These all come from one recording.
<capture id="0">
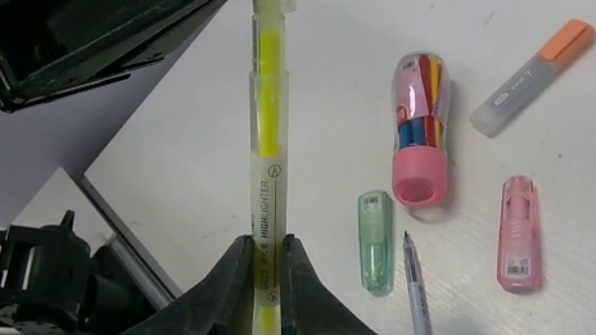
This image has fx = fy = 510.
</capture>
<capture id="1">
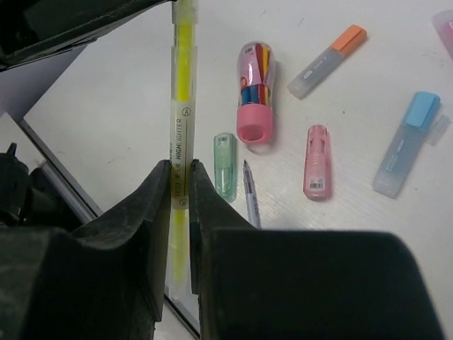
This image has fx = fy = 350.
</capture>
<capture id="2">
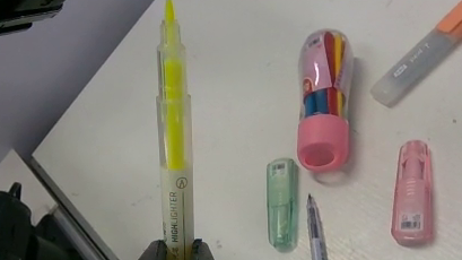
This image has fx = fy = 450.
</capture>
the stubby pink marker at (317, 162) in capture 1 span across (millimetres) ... 29
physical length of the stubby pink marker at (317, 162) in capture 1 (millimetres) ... 86
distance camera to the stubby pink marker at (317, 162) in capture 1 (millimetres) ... 367
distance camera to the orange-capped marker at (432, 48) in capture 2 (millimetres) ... 372
